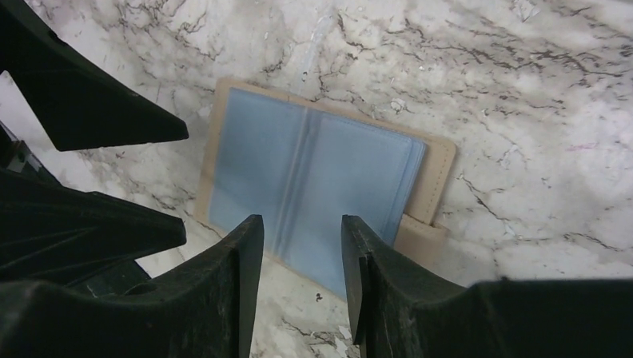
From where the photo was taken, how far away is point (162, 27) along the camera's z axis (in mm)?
270

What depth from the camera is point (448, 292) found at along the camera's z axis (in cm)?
6.8

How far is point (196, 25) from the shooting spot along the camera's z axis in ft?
0.824

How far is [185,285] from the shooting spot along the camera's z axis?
0.075 metres

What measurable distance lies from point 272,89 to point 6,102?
400mm

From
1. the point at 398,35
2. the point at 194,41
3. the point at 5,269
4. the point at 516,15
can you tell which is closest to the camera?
the point at 5,269

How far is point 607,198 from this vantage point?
14.1 centimetres

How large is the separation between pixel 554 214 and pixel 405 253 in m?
0.070

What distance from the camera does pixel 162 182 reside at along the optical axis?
28.1cm

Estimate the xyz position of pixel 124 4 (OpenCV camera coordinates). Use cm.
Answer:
(-16.3, -14.8, 29.1)

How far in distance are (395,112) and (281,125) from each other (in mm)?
69

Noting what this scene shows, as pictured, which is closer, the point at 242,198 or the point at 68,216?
the point at 68,216

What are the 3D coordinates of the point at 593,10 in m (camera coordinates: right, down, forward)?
(0.113, -0.069, 0.139)

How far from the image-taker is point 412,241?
0.179m

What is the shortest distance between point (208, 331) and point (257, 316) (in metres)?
0.180

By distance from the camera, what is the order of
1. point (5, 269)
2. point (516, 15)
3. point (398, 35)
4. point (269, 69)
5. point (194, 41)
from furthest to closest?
point (194, 41)
point (269, 69)
point (398, 35)
point (516, 15)
point (5, 269)

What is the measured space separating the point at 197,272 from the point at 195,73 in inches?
8.12

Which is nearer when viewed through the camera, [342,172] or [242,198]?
[342,172]

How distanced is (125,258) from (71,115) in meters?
0.095

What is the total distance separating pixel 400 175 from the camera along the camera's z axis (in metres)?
0.180

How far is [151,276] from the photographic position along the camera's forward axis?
0.975 ft

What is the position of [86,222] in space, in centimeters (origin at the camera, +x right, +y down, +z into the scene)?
(-9.1, 1.7, 13.7)

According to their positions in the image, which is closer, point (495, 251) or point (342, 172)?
point (495, 251)
